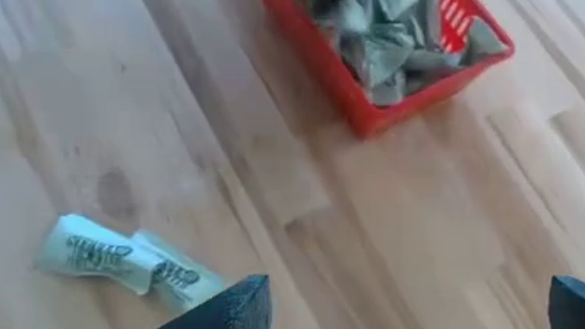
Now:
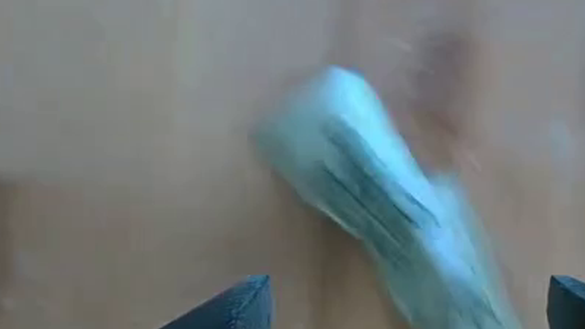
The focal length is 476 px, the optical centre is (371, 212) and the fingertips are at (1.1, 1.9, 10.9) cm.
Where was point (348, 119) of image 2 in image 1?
[76, 233]
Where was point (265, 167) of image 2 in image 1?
[48, 273]
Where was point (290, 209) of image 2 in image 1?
[68, 283]
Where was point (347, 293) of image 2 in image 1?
[113, 300]
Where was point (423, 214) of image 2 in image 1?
[125, 249]
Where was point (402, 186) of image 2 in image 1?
[112, 244]
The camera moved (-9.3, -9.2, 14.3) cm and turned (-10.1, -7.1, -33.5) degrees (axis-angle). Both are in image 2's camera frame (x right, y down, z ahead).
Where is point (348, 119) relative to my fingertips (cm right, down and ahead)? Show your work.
In image 1: (76, 233)
Lens distortion: small
Without the rotation = (76, 233) rotated by (10.1, 7.1, 33.5) degrees = (199, 8)
Disparity in x = 199 - 348 = -149 px
Pixels from centre = 199 - 371 = -172 px
Depth = (focal length × move right - pixels from centre × move ahead) / disparity = (476 × (-9.3) - (-172) × 14.3) / (-149) = (-4426.8 - (-2459.6)) / (-149) = -1967.2 / (-149) = 13.2 cm
Right of the camera = (x - centre x) × depth / focal length = (348 - 371) × 13.2 / 476 = -0.6 cm
Down from the camera = (y - centre y) × depth / focal length = (119 - 212) × 13.2 / 476 = -2.6 cm
Offset = (right, down, depth) - fingertips = (-0.6, -2.6, 13.2) - (1.1, 1.9, 10.9) = (-1.7, -4.5, 2.3) cm
Between the fingers? no
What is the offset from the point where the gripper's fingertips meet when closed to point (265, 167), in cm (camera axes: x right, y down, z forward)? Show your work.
In image 1: (48, 273)
Lens distortion: small
Without the rotation = (48, 273) rotated by (10.1, 7.1, 33.5) degrees = (160, 29)
Disparity in y = 29 - 167 = -138 px
Pixels from centre = 29 - 212 = -183 px
Depth = (focal length × move down - pixels from centre × move ahead) / disparity = (476 × (-9.2) - (-183) × 14.3) / (-138) = (-4379.2 - (-2616.9)) / (-138) = -1762.3 / (-138) = 12.8 cm
Right of the camera = (x - centre x) × depth / focal length = (265 - 371) × 12.8 / 476 = -2.9 cm
Down from the camera = (y - centre y) × depth / focal length = (167 - 212) × 12.8 / 476 = -1.2 cm
Offset = (right, down, depth) - fingertips = (-2.9, -1.2, 12.8) - (1.1, 1.9, 10.9) = (-4.0, -3.1, 1.9) cm
Between the fingers? no
